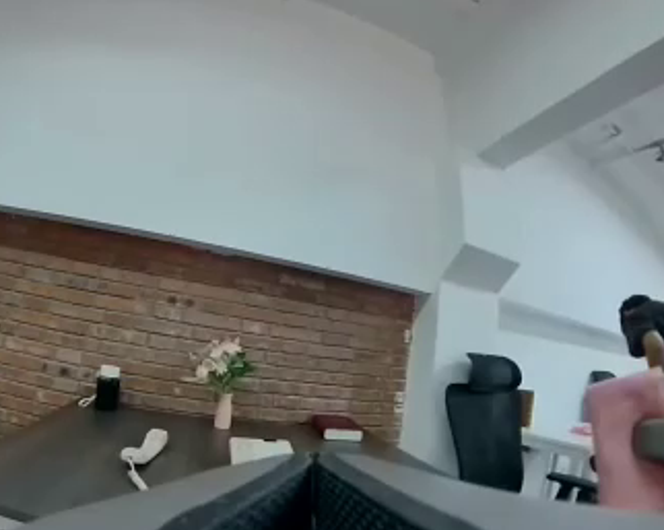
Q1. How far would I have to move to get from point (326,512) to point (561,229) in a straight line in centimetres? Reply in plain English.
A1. Point (326,512) and point (561,229) are 271 centimeters apart.

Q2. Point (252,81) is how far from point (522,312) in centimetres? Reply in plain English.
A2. The real-world distance between point (522,312) and point (252,81) is approximately 200 centimeters.

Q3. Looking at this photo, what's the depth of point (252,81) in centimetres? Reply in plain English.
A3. The photo places point (252,81) at a depth of 134 centimeters.

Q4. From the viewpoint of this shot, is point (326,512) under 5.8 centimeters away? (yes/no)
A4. no

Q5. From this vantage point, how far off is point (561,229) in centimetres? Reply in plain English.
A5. Point (561,229) sits 211 centimeters from the camera.

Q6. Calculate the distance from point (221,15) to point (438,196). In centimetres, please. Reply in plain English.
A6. The vector from point (221,15) to point (438,196) has a length of 149 centimeters.

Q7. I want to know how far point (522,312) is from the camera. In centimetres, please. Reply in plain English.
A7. Point (522,312) sits 180 centimeters from the camera.

